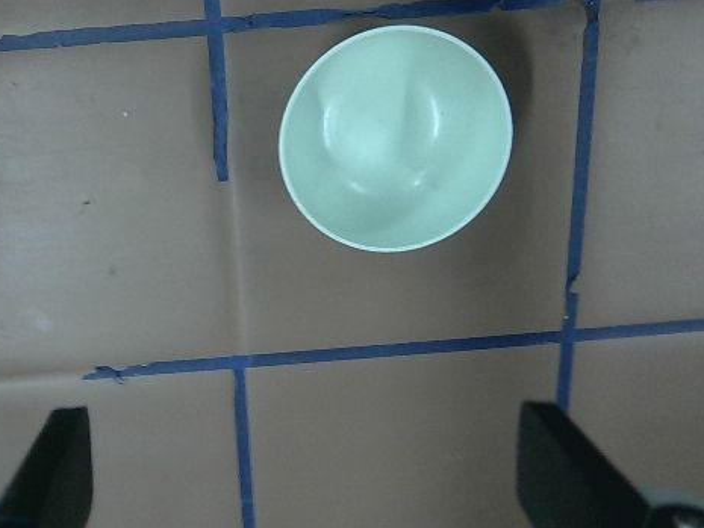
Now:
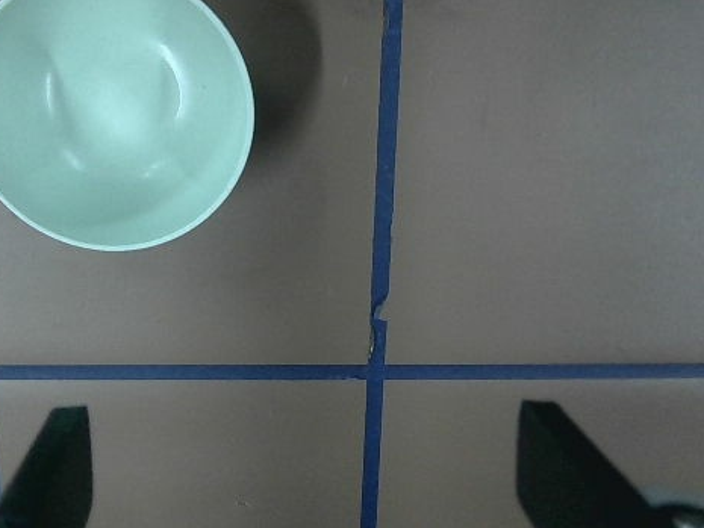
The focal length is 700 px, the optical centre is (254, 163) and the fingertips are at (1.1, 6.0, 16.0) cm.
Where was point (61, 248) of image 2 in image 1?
[332, 253]
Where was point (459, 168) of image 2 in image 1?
[640, 165]
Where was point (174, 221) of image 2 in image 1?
[439, 226]
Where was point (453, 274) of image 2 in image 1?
[633, 251]
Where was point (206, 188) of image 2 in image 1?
[459, 197]
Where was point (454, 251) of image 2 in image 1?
[635, 232]
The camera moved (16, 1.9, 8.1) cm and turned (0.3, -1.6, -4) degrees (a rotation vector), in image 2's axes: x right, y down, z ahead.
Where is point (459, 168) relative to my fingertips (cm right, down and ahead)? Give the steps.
In image 1: (640, 165)
Lens distortion: small
Corrected for the turn = (640, 165) rotated by (-0.3, 1.6, 4) degrees = (665, 197)
Parallax in x = 665 - 459 = 206 px
Pixels from centre = 665 - 254 = 411 px
Depth = (focal length * move right - pixels from centre * move ahead) / parallax = (700 * 16 - 411 * 8.1) / 206 = (11200 - 3329.1) / 206 = 7870.9 / 206 = 38.2 cm
Right of the camera = (x - centre x) * depth / focal length = (459 - 254) * 38.2 / 700 = 11.2 cm
Down from the camera = (y - centre y) * depth / focal length = (168 - 163) * 38.2 / 700 = 0.3 cm
From the fingertips = (right, down, depth) - fingertips = (11.2, 0.3, 38.2) - (1.1, 6.0, 16.0) = (10.1, -5.7, 22.2) cm
Would the fingertips close on that exact spot? no
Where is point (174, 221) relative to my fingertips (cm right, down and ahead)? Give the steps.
In image 1: (439, 226)
Lens distortion: small
Corrected for the turn = (439, 226) rotated by (-0.3, 1.6, 4) degrees = (455, 244)
Parallax in x = 455 - 174 = 281 px
Pixels from centre = 455 - 254 = 201 px
Depth = (focal length * move right - pixels from centre * move ahead) / parallax = (700 * 16 - 201 * 8.1) / 281 = (11200 - 1628.1) / 281 = 9571.9 / 281 = 34.1 cm
Right of the camera = (x - centre x) * depth / focal length = (174 - 254) * 34.1 / 700 = -3.9 cm
Down from the camera = (y - centre y) * depth / focal length = (221 - 163) * 34.1 / 700 = 2.8 cm
From the fingertips = (right, down, depth) - fingertips = (-3.9, 2.8, 34.1) - (1.1, 6.0, 16.0) = (-5.0, -3.2, 18.1) cm
Would the fingertips close on that exact spot? no
